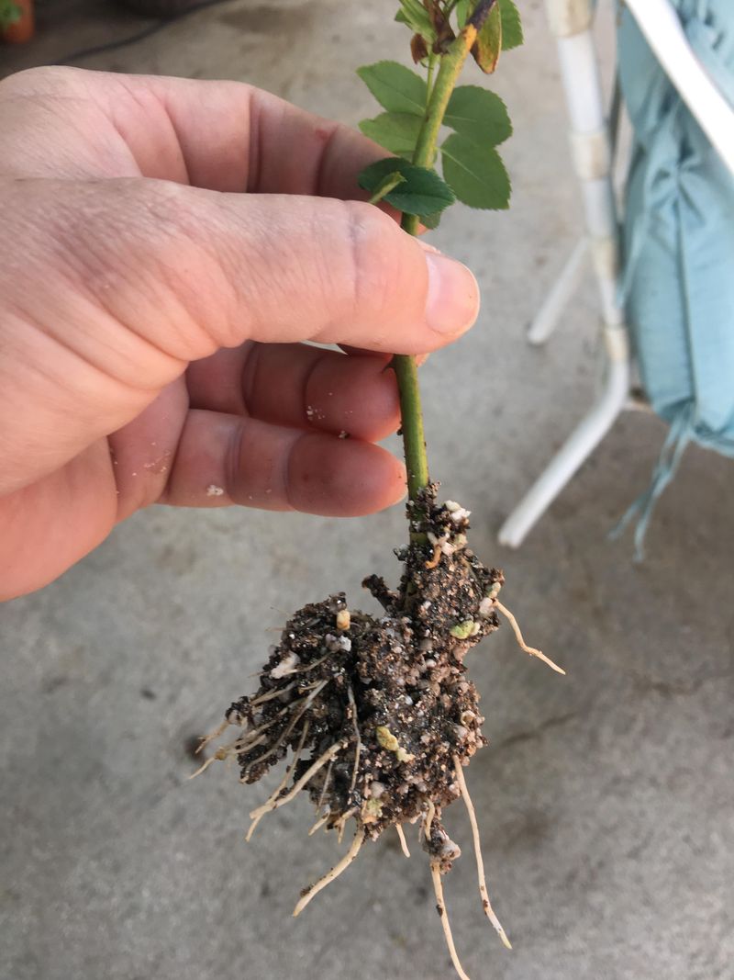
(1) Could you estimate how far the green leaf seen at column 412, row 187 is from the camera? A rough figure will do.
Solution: 8in
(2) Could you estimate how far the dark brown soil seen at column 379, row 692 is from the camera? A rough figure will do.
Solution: 8in
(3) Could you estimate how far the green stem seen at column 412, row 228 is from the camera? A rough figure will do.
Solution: 9in
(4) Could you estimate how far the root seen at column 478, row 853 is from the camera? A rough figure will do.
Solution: 8in
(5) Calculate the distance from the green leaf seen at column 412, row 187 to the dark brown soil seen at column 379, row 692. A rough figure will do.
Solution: 4in
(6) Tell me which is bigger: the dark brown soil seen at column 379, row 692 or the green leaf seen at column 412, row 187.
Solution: the dark brown soil
